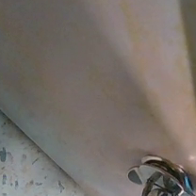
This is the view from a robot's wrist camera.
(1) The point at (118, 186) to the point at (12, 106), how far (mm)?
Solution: approx. 48 millimeters
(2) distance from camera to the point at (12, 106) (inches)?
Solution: approx. 4.3 inches
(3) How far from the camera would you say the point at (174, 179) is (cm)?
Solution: approx. 8.5 centimeters
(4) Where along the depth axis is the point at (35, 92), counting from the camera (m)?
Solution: approx. 0.093 meters
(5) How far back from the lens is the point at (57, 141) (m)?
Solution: approx. 0.117 meters
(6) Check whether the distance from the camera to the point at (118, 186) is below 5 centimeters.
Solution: no
